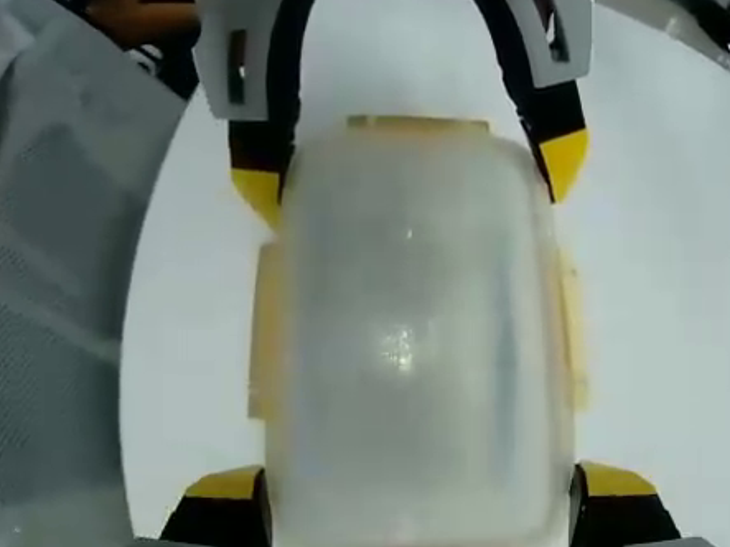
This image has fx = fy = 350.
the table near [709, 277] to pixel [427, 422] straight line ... 27 cm
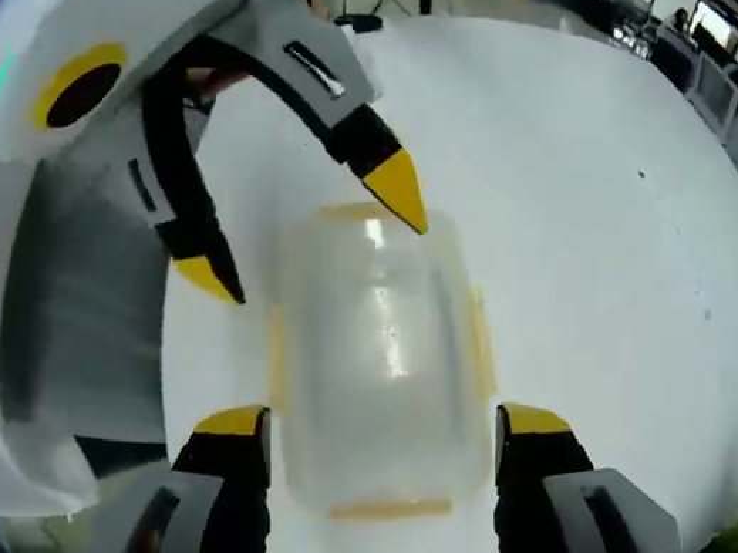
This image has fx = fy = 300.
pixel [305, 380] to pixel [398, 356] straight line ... 7 cm
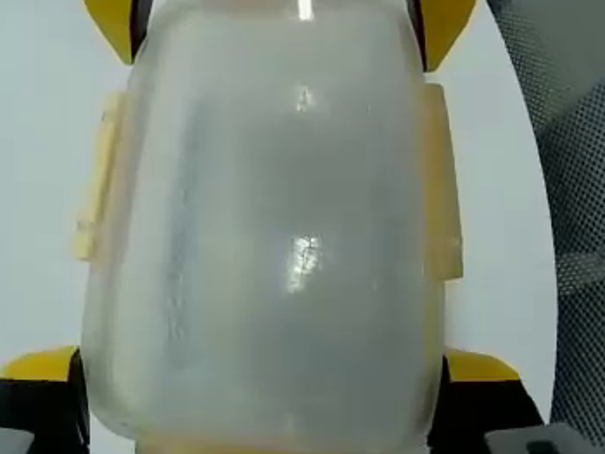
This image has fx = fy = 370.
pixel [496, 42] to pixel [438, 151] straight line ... 14 cm
